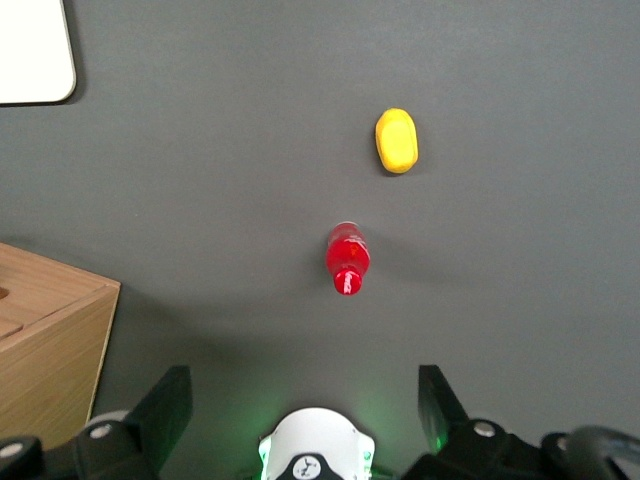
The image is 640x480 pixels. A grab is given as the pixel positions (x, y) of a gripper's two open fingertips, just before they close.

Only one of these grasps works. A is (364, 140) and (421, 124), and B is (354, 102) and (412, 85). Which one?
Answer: A

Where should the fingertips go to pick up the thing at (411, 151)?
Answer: [[368, 146], [420, 137]]

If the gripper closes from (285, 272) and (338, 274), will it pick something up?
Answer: No

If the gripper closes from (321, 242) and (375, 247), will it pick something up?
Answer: No

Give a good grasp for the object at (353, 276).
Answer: [[319, 269], [374, 268]]

